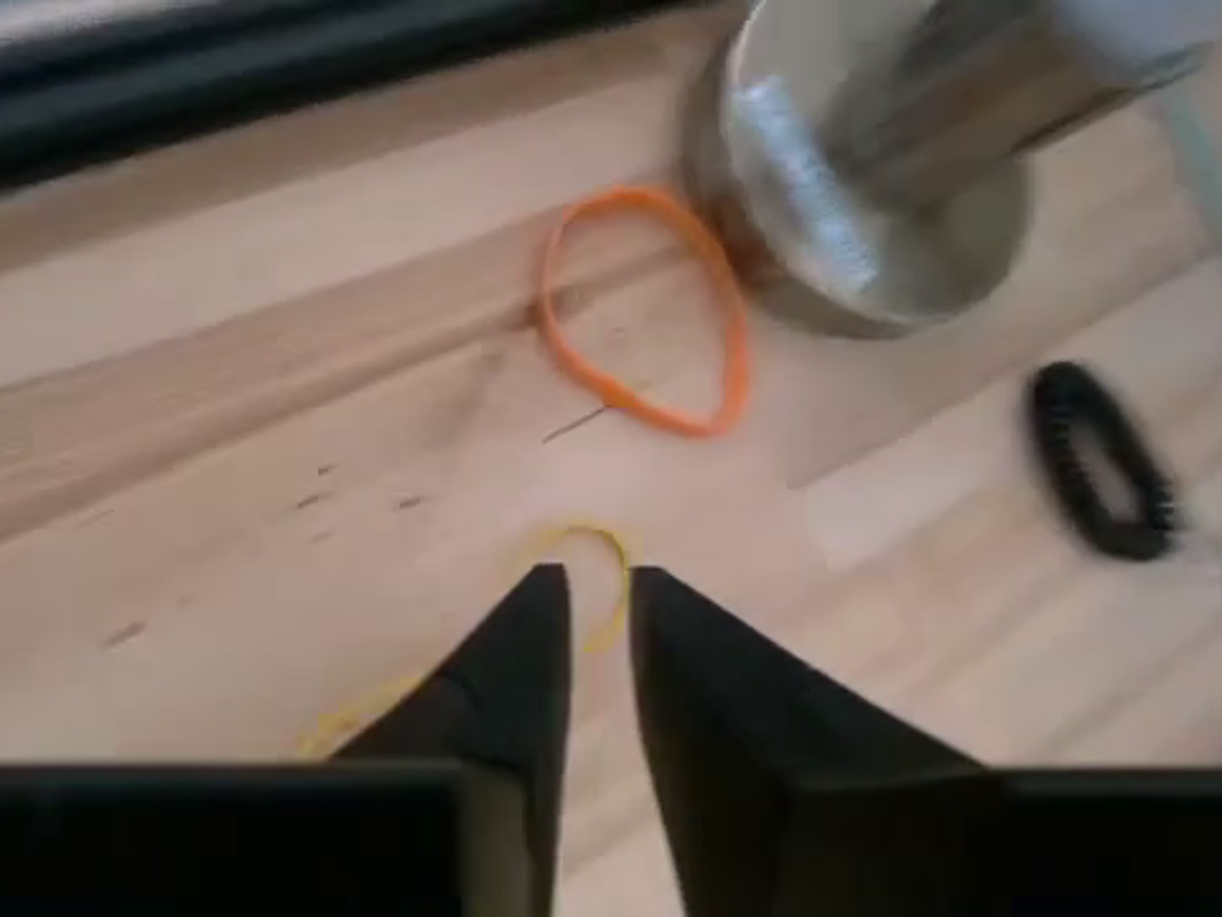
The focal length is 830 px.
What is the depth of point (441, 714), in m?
0.066
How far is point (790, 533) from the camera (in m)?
0.203
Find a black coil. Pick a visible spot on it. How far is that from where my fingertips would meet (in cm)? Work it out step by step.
Where the fingertips would meet: pixel (605, 610), depth ~ 11.0 cm
Black coil: pixel (1073, 406), depth ~ 22.8 cm
Forward = object depth - fingertip depth = 22.8 - 11.0 = 11.8 cm
Right of the fingertips ~ 14.2 cm
Down from the fingertips ~ -3.6 cm
Straight-line distance = sqrt(forward**2 + right**2 + down**2) = sqrt(11.8**2 + 14.2**2 + (-3.6)**2) = 18.8 cm
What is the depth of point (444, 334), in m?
0.188
